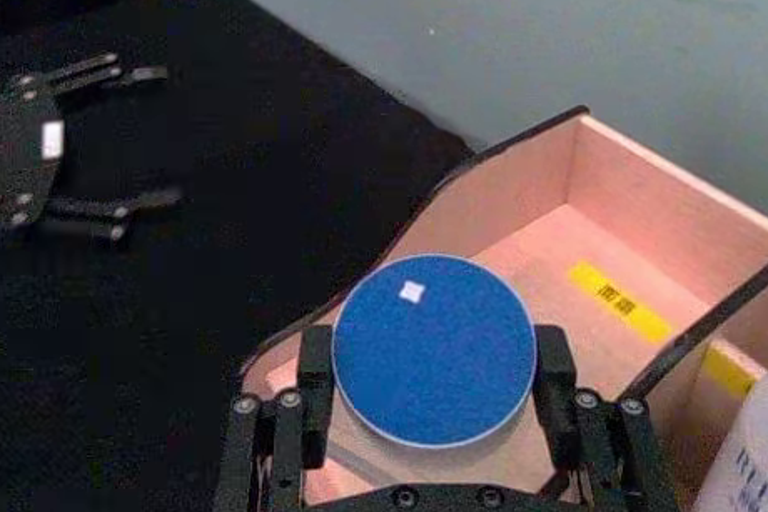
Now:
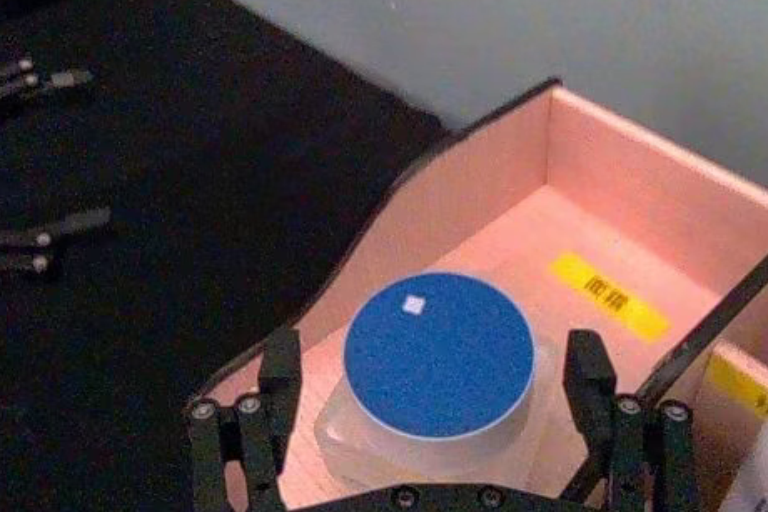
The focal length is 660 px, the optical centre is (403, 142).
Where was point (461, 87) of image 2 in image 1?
[490, 111]
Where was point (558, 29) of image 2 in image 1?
[585, 64]
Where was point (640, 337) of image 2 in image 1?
[642, 337]
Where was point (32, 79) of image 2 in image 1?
[116, 71]
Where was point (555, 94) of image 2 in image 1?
[582, 120]
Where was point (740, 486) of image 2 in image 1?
[724, 450]
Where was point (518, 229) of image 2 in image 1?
[540, 239]
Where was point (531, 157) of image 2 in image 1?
[556, 176]
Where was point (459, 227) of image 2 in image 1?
[489, 233]
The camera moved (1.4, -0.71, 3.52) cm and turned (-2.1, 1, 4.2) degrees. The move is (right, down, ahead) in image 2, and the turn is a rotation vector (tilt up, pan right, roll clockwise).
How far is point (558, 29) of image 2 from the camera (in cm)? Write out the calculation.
Match in image 1: (585, 64)
Lens distortion: small
Without the rotation = (585, 64) rotated by (2.1, -1, -4.2) degrees = (567, 27)
Shift in x = 567 − 558 = 9 px, too small to triangulate
Depth by eye ≈ 36.3 cm
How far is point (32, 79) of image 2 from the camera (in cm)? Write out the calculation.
Match in image 1: (116, 71)
Lens distortion: small
Without the rotation = (116, 71) rotated by (2.1, -1, -4.2) degrees = (96, 68)
Shift in x = 96 − 32 = 64 px
Pixels from centre = 96 − 403 = -307 px
Depth = (focal length × move right − pixels from centre × move ahead) / shift = (660 × 1.4 − (-307) × 3.52) / 64 = (924 − (-1080.64)) / 64 = 2004.64 / 64 = 31.3 cm
